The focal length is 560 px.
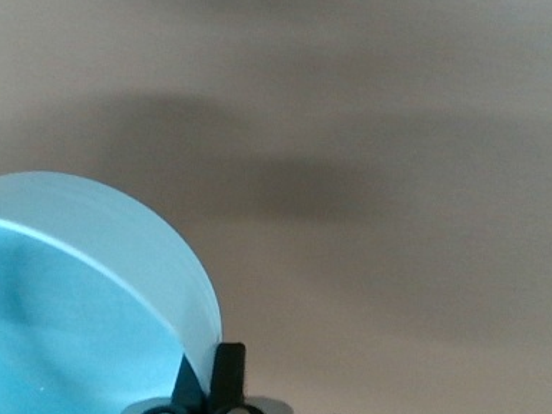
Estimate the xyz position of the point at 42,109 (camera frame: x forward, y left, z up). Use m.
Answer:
(0.289, 0.126, 0.052)

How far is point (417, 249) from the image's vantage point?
279 millimetres

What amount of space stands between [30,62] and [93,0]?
0.052 metres

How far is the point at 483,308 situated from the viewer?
0.938 feet

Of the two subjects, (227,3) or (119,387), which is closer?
(119,387)

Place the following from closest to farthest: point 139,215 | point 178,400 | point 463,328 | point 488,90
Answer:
point 178,400 < point 139,215 < point 488,90 < point 463,328

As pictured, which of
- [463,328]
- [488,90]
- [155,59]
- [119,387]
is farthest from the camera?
[463,328]

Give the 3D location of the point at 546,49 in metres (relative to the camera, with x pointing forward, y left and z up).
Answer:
(0.227, -0.111, 0.065)

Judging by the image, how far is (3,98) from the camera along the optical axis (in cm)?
29.1

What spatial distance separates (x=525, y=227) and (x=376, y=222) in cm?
6.8

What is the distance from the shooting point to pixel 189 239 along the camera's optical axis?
0.305 metres

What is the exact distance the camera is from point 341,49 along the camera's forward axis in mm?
243

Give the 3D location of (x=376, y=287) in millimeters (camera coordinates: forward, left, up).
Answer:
(293, -52, -41)

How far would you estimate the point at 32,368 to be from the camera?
0.202 meters

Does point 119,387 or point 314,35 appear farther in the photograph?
point 314,35

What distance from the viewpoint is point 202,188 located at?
0.949ft

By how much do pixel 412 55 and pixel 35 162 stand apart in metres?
0.210

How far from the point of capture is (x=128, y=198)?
15.7cm

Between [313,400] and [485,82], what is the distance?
0.205 meters

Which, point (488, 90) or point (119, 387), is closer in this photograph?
point (119, 387)

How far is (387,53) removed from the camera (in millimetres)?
240

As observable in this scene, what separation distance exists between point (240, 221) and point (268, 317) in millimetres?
60

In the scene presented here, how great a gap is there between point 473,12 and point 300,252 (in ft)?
0.464
